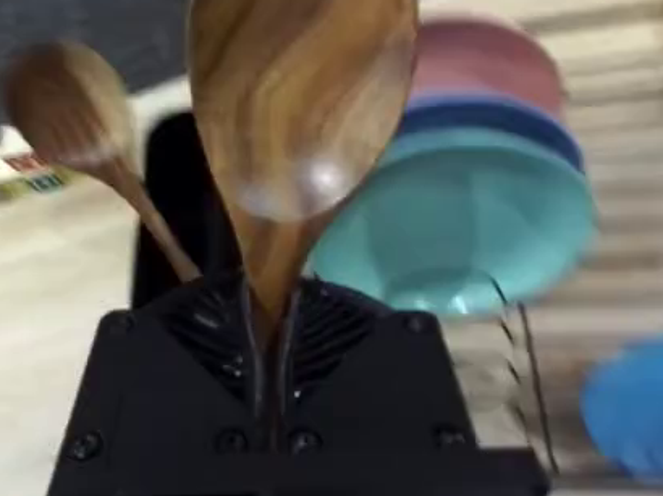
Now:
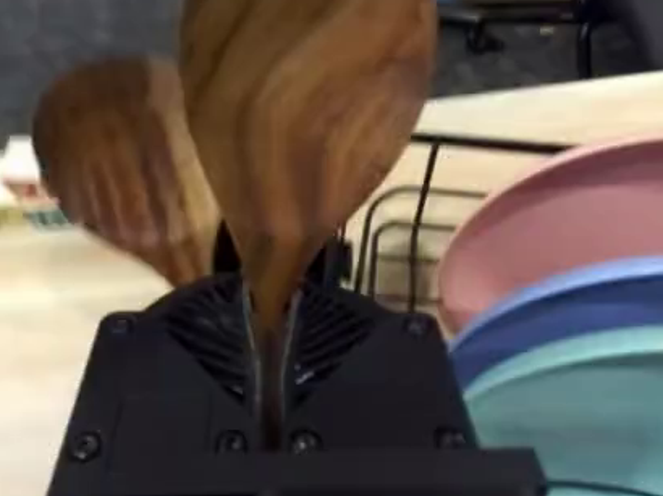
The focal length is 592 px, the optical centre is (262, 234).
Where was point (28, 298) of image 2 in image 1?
[44, 243]
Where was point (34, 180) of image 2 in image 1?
[26, 153]
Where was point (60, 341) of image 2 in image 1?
[73, 268]
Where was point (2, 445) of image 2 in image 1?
[46, 344]
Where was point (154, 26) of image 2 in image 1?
[125, 14]
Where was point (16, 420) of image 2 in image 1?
[53, 326]
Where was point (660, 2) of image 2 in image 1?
out of view
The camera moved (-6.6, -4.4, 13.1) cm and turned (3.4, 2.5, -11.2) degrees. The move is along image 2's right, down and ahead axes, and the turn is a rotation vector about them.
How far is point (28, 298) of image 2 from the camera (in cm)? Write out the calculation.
Match in image 1: (44, 243)
Lens distortion: small
With the camera's turn undone = (44, 243) rotated by (-3.4, -2.5, 11.2) degrees = (13, 233)
Disparity in y = 233 - 298 = -65 px
Pixels from centre = 233 - 234 = -1 px
Depth = (focal length * move down - pixels from centre * move ahead) / disparity = (592 * (-4.4) - (-1) * 13.1) / (-65) = (-2604.8 - (-13.1)) / (-65) = -2591.7 / (-65) = 39.9 cm
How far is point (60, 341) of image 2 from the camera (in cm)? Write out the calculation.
Match in image 1: (73, 268)
Lens distortion: small
With the camera's turn undone = (73, 268) rotated by (-3.4, -2.5, 11.2) degrees = (37, 263)
Disparity in y = 263 - 341 = -78 px
Pixels from centre = 263 - 234 = 29 px
Depth = (focal length * move down - pixels from centre * move ahead) / disparity = (592 * (-4.4) - 29 * 13.1) / (-78) = (-2604.8 - 379.9) / (-78) = -2984.7 / (-78) = 38.3 cm
